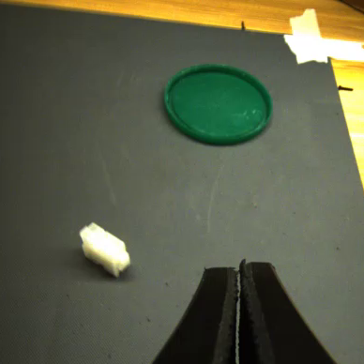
Set the gripper width for the dark-green lid @ [218, 103]: how wide is it (cm)? Leave out the unit.
7.7
How far away from the viewer does the tiny white terminal @ [103, 250] sit (cm)? Leave out the unit.
30.4
How far do you reckon the tiny white terminal @ [103, 250] is from the dark-green lid @ [218, 103] (cm)? Leave out the unit.
16.6
